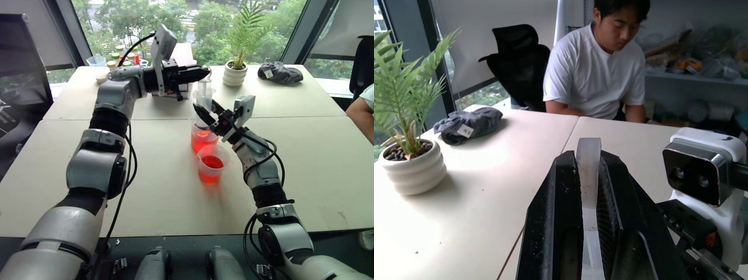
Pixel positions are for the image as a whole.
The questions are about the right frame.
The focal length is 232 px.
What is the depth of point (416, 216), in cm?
37.1
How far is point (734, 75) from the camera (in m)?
1.245
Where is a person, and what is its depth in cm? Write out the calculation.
Position in the image: (596, 64)
Edge pixels: (549, 57), (645, 61)
Size in the image = √((645 - 549)² + (61 - 57)²) = 96 px
True size ≈ 43.3 cm
Distance from the camera = focal length · true size / size in the image = 232 · 43.3 / 96 = 104.6 cm
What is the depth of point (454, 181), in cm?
44.6
